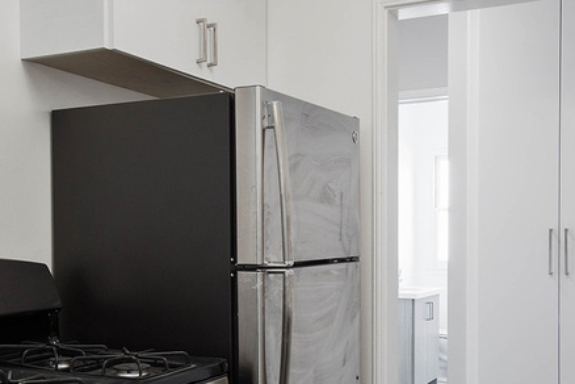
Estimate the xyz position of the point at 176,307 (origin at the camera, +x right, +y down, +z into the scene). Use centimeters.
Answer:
(-30, 31, 202)

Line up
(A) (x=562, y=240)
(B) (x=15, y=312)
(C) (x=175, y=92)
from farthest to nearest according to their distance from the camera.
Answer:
(A) (x=562, y=240), (C) (x=175, y=92), (B) (x=15, y=312)

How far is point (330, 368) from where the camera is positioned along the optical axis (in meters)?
2.31

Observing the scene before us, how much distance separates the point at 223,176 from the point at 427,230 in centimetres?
522

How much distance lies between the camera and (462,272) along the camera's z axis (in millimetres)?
3502

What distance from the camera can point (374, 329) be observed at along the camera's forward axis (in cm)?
266

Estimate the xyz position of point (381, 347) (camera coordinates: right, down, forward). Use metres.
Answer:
(0.33, 0.54, 2.65)

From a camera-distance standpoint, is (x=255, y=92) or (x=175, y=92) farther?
(x=175, y=92)

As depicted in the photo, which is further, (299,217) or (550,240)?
(550,240)

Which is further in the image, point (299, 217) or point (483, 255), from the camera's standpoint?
point (483, 255)

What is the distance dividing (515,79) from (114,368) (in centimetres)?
238

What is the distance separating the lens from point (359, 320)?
8.57ft

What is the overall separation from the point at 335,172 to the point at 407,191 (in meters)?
4.79

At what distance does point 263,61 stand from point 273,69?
5cm

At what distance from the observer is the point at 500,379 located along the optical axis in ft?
11.0

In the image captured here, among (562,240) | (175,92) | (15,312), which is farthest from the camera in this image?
(562,240)

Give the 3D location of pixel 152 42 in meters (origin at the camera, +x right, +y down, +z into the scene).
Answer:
(-0.38, -0.41, 2.21)

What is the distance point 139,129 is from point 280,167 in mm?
404

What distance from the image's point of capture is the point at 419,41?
5183 mm

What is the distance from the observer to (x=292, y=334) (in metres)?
2.04

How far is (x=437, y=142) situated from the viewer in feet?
23.0

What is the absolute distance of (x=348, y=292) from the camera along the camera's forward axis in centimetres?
248

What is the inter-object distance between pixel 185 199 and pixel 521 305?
6.25 feet
